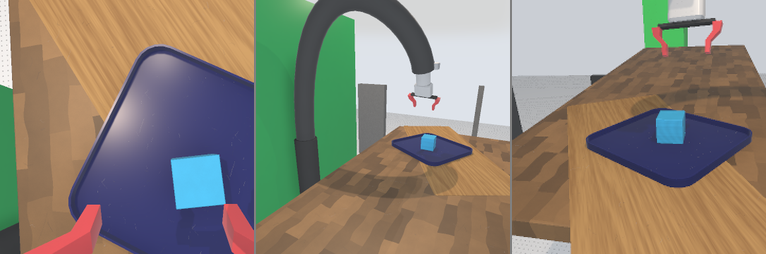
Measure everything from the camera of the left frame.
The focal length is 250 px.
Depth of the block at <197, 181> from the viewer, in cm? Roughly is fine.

Depth: 24 centimeters.

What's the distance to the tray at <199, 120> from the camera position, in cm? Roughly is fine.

The depth is 29 centimeters.

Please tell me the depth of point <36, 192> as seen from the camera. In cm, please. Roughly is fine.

32 centimeters.

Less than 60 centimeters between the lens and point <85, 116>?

Yes

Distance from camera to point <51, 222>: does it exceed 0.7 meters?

No

